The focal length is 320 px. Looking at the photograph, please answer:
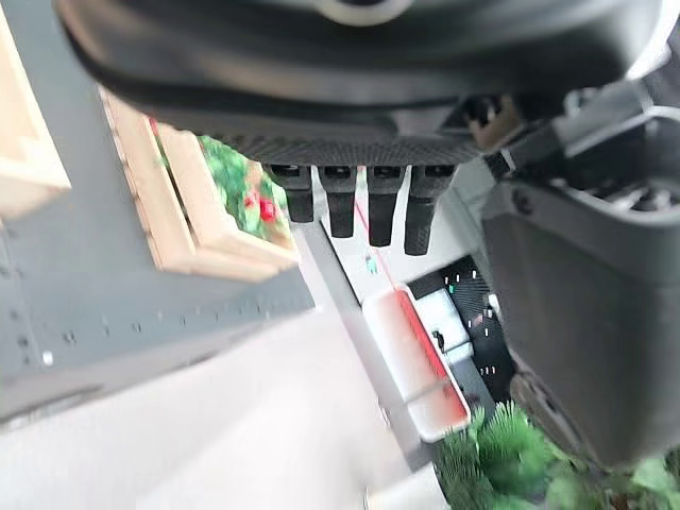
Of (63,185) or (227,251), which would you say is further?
(227,251)

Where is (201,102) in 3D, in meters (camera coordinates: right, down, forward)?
(-0.026, -0.027, 0.054)

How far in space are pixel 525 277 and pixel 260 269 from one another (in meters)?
0.614

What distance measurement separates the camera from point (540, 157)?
0.200ft

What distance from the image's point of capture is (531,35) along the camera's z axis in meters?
0.043

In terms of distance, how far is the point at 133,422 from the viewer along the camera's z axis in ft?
2.638

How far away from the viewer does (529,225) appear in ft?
0.224

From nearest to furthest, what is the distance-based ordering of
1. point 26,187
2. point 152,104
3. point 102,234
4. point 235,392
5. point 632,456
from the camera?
point 152,104
point 632,456
point 26,187
point 102,234
point 235,392

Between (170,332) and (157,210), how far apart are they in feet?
0.613

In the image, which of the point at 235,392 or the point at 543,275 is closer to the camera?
the point at 543,275

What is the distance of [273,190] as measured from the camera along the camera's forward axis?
75.7 centimetres

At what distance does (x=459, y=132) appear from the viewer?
0.058 m

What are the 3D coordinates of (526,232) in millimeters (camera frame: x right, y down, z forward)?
(36, -7, 70)

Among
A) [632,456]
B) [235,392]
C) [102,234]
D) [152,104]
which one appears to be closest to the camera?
[152,104]

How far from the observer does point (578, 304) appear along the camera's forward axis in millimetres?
66

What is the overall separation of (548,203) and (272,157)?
0.062 metres

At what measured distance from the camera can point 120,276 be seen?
1.353 feet

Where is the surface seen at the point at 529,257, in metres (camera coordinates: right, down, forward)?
(0.038, -0.002, 0.072)

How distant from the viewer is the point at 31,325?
0.295m

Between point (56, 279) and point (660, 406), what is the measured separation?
460mm

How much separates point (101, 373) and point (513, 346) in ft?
1.543

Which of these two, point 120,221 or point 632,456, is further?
point 120,221

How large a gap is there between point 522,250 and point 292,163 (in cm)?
6.0
